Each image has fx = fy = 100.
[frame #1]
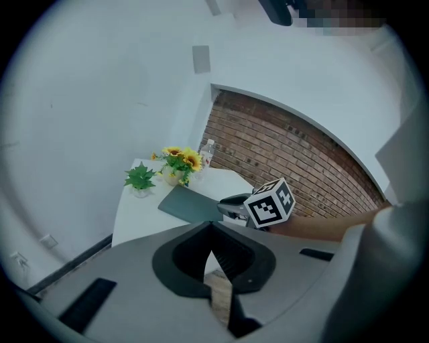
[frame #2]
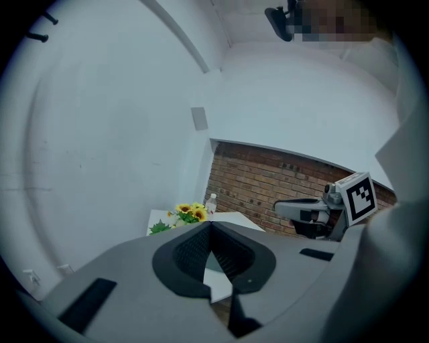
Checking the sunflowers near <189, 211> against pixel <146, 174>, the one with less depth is the sunflowers near <189, 211>.
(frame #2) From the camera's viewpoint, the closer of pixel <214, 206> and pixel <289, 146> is pixel <214, 206>.
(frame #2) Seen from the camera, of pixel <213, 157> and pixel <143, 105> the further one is pixel <213, 157>.
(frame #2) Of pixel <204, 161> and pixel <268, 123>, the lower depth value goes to pixel <268, 123>.
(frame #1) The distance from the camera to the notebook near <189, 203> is 359 mm.
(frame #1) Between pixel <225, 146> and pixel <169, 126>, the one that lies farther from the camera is pixel <225, 146>.
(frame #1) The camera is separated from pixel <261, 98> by 668 mm.
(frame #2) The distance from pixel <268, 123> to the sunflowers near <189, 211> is 941 mm.
